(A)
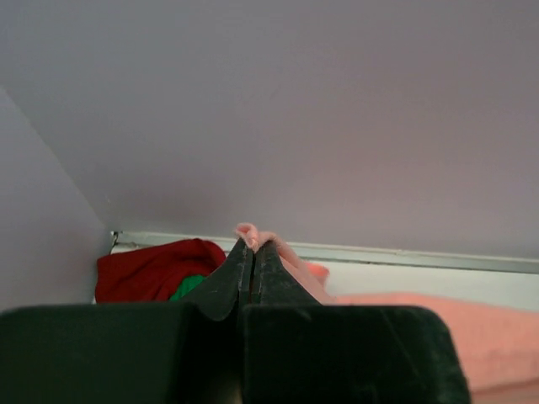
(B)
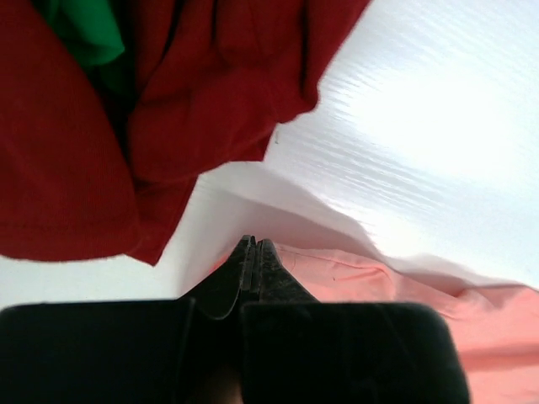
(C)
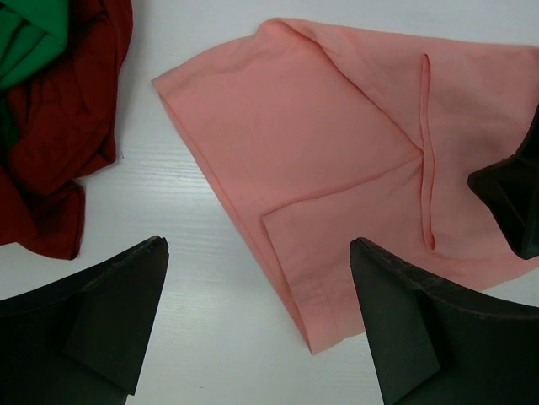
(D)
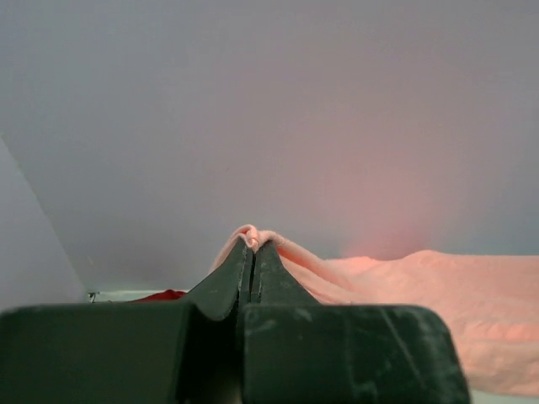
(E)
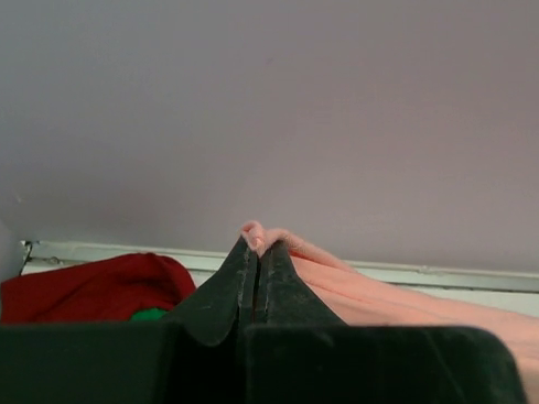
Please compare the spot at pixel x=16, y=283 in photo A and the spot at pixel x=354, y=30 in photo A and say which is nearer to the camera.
The spot at pixel x=354, y=30 in photo A.

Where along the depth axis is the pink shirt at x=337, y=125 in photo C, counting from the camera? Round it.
29 cm.

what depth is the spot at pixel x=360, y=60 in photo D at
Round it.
47 cm.

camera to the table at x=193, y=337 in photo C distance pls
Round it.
31 cm.

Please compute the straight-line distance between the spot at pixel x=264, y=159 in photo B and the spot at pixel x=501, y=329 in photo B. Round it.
23 cm.

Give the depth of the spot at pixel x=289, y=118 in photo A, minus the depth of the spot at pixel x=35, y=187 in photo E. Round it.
-11 cm.

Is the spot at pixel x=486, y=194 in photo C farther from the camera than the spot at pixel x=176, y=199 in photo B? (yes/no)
Yes.

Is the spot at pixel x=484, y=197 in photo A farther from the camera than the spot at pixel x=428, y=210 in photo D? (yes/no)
No.

